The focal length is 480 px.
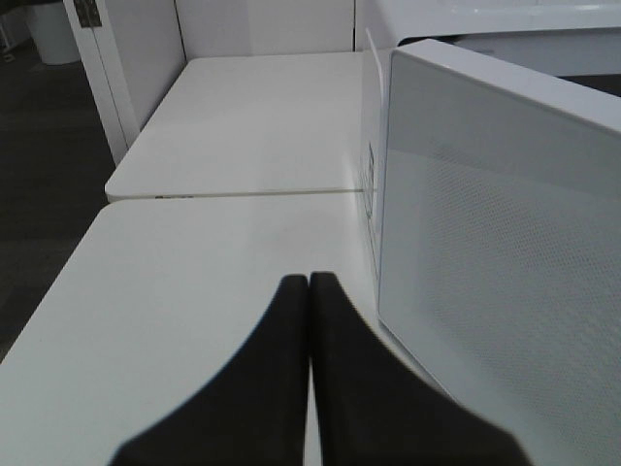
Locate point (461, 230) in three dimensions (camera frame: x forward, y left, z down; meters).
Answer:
(0.302, -0.096, 0.012)

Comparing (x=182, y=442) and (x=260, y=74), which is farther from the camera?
(x=260, y=74)

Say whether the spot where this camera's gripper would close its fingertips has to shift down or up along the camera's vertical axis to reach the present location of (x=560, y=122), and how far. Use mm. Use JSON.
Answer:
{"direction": "up", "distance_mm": 71}

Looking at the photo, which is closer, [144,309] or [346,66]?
[144,309]

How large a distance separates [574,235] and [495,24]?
150 mm

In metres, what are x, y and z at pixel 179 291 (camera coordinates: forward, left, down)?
(0.506, 0.137, 0.084)

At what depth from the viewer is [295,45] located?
3.785 ft

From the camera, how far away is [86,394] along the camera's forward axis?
0.41 m

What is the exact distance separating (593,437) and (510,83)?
0.19 meters

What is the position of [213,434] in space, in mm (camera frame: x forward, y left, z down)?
(59, 12, 27)

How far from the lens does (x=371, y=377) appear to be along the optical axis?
7.4 centimetres

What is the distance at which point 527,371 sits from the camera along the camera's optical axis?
28.8 cm

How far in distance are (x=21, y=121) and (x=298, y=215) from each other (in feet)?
10.59

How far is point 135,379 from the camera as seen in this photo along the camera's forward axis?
417 mm

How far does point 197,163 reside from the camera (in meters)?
0.74

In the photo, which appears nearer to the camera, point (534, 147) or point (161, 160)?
point (534, 147)

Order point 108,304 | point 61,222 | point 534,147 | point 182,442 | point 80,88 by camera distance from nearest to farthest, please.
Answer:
point 182,442
point 534,147
point 108,304
point 61,222
point 80,88

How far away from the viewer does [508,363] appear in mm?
301

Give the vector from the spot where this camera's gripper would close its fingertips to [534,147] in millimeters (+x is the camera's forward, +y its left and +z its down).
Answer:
(110, -108, -63)

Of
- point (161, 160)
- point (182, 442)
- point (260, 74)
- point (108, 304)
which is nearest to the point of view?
point (182, 442)

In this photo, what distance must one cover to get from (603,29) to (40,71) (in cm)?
461.7

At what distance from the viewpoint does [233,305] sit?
485 millimetres

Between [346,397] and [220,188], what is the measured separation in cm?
62.4

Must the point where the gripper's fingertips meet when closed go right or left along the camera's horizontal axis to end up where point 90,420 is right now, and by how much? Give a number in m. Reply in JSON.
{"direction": "left", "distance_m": 0.174}

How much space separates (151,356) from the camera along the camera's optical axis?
43.7 cm

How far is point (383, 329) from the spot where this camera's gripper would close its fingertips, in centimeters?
34.1

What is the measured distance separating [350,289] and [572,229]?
11.19 inches
